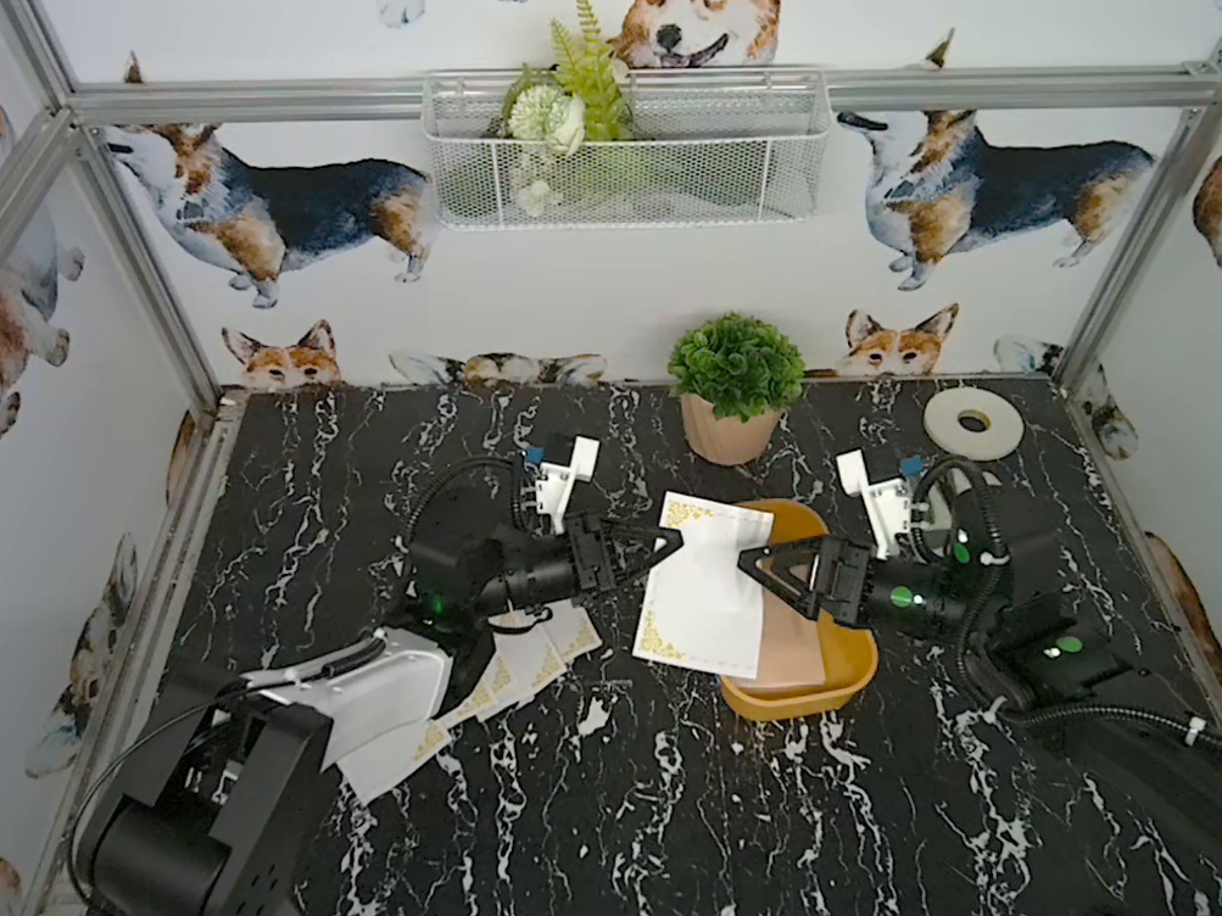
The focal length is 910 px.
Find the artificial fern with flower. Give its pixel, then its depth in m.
(550, 115), 0.837 m
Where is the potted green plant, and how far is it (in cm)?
(732, 375), 101.3 cm
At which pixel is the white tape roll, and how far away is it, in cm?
(942, 414), 121.0 cm
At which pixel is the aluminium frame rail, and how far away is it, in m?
(90, 85), 0.938 m
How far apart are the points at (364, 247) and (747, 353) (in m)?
0.479
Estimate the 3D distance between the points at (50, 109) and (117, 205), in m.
0.122
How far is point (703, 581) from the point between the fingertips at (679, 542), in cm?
3.9
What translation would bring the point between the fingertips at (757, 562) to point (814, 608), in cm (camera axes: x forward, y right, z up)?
-8.9, 2.8, -2.5
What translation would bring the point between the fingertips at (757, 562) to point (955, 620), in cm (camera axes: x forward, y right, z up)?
-10.2, 12.8, -3.2
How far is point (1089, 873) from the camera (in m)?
0.839
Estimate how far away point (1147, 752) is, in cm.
53.6
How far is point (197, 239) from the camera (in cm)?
108.8
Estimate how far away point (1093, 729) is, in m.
0.559
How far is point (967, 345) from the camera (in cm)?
125.7
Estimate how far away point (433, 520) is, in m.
0.684
